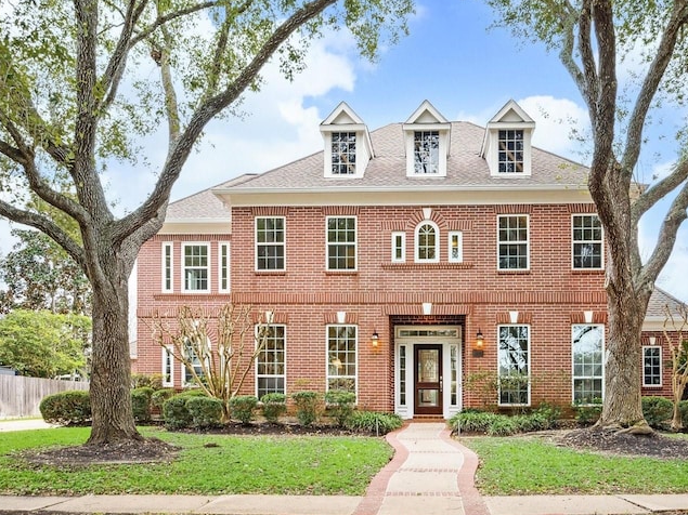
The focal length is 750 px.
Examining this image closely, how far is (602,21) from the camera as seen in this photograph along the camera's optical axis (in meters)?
11.9

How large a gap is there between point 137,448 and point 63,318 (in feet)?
92.3

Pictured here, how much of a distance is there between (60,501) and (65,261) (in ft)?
134

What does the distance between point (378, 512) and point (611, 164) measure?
898 centimetres

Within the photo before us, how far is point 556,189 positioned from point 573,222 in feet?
3.26

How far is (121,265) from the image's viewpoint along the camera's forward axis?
13.4 metres

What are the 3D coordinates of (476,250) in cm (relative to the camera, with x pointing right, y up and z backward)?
(341, 18, -1920)

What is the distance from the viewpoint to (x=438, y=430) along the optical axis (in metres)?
17.4

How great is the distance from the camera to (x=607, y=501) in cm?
827

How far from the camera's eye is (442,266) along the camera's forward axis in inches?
760

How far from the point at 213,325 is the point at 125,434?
9.23 metres

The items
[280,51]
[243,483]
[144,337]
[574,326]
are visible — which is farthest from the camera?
[144,337]

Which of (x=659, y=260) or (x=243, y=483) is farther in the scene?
(x=659, y=260)

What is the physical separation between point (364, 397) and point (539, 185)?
6976 mm

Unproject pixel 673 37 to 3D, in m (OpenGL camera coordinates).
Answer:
(6.01, 4.02, -13.23)

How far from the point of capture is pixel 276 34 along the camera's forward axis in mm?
11916

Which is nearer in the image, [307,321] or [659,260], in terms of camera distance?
[659,260]

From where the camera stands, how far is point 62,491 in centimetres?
950

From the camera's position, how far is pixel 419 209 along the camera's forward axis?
19.4 meters

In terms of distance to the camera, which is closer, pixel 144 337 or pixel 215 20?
pixel 215 20

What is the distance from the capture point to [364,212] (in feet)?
64.3

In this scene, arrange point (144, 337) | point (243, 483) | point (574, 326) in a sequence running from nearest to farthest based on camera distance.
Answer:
point (243, 483), point (574, 326), point (144, 337)

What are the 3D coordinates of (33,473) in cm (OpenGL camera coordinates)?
(-422, -294, -1070)
